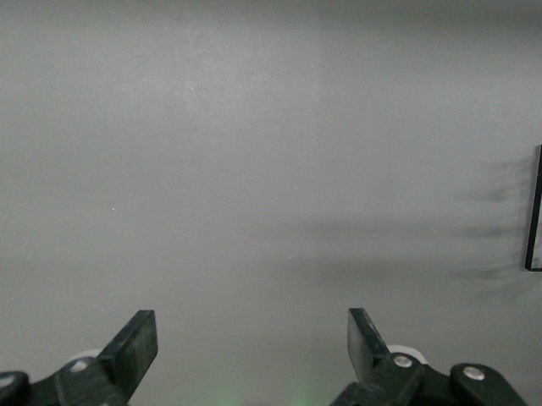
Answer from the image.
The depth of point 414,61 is 52.3 centimetres.
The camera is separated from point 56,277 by 60.9 centimetres.
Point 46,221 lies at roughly 58.6 centimetres from the camera.
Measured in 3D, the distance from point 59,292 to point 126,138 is 32.4 centimetres.
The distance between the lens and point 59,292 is 61.5 centimetres.
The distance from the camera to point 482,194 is 56.7 centimetres.
